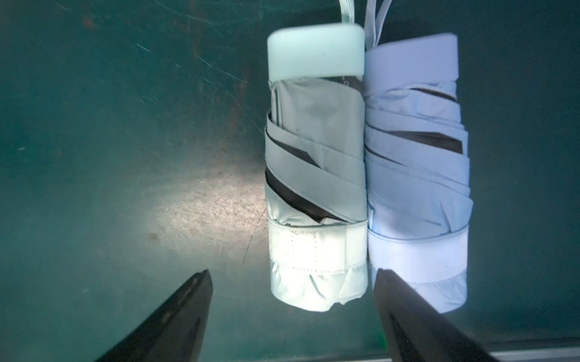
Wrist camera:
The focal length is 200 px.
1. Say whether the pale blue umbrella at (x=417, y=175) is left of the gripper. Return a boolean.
False
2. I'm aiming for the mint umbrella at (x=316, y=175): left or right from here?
right
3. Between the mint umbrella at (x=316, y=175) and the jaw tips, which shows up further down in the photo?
The jaw tips
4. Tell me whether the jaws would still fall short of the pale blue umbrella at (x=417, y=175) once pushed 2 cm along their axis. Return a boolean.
True
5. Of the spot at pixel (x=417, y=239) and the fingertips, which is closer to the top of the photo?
The spot at pixel (x=417, y=239)
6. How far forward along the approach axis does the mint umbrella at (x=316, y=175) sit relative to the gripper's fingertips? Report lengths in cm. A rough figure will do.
4
